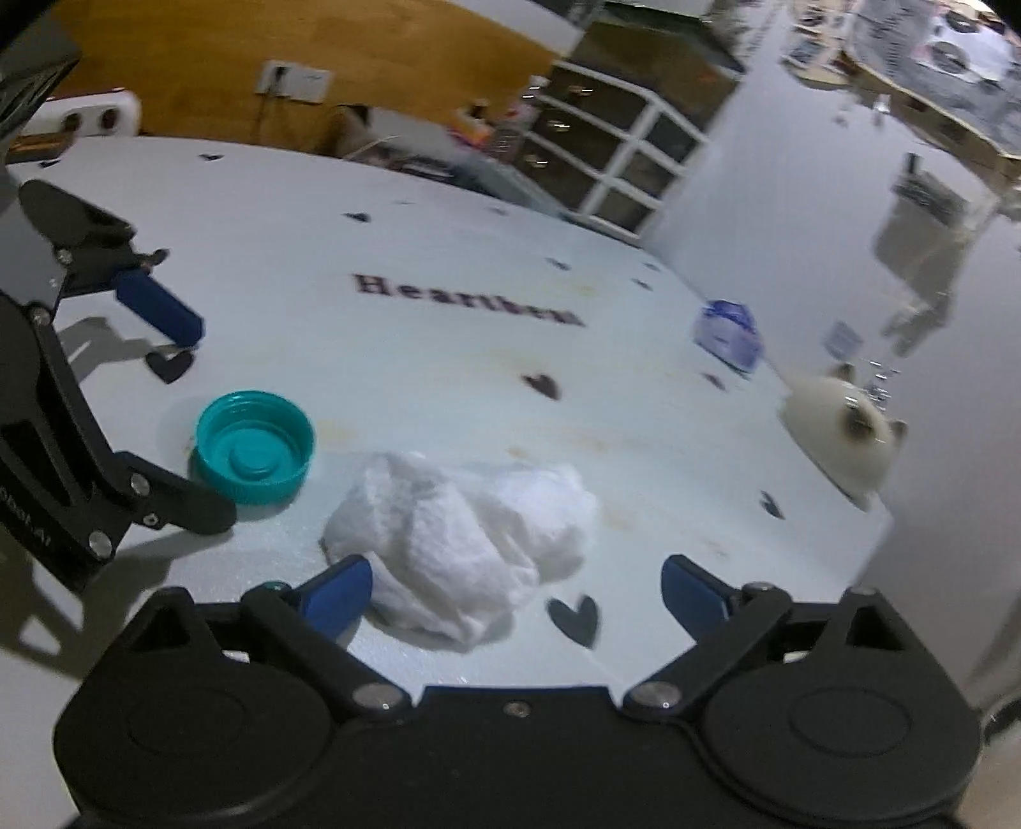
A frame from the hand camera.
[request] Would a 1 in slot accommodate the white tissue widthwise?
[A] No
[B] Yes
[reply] A
